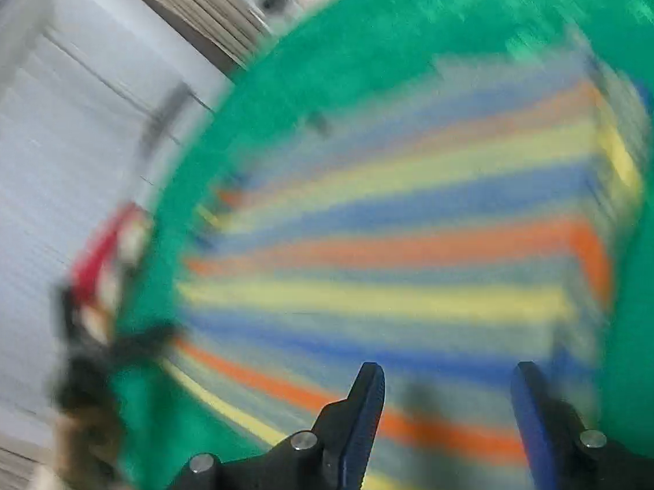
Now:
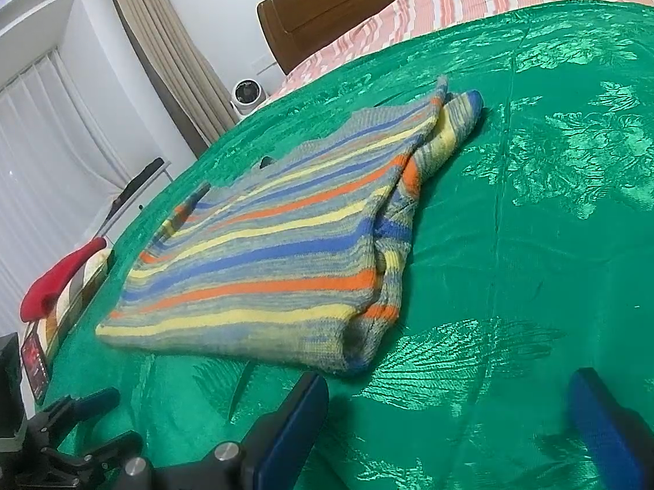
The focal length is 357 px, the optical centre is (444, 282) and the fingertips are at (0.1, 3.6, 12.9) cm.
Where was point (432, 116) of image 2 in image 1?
[592, 118]
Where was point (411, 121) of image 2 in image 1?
[558, 112]
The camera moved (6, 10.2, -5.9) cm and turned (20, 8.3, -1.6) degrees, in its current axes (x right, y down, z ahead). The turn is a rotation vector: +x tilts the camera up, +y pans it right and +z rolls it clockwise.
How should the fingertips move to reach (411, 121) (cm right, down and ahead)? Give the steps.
In image 1: (558, 112)
Lens distortion: significant, but it mostly cancels in the depth
Corrected for the turn = (558, 112) rotated by (-20, -8.3, 1.6) degrees = (498, 253)
Shift in y = 253 - 121 = 132 px
Pixels from centre = 253 - 282 = -29 px
Depth = (focal length * move down - pixels from centre * move ahead) / shift = (357 * 10.2 - (-29) * (-5.9)) / 132 = (3641.4 - 171.1) / 132 = 3470.3 / 132 = 26.3 cm
Right of the camera: about -2.6 cm
Down from the camera: about -12.8 cm
From the fingertips = (right, down, depth) - fingertips = (-2.6, -12.8, 26.3) - (0.1, 3.6, 12.9) = (-2.7, -16.4, 13.4) cm
Between the fingers? no
